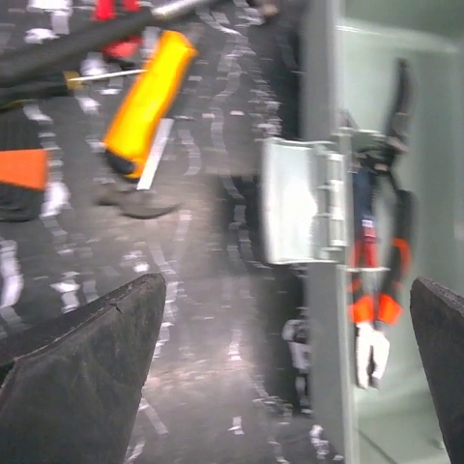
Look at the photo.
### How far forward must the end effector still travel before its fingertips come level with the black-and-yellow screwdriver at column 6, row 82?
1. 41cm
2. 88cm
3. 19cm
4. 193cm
3

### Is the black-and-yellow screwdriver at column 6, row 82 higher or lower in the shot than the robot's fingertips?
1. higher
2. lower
1

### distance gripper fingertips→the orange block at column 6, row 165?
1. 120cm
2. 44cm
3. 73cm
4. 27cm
4

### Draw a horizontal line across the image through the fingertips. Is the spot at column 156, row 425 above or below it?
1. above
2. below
2

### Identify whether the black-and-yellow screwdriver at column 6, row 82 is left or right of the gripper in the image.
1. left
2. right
1

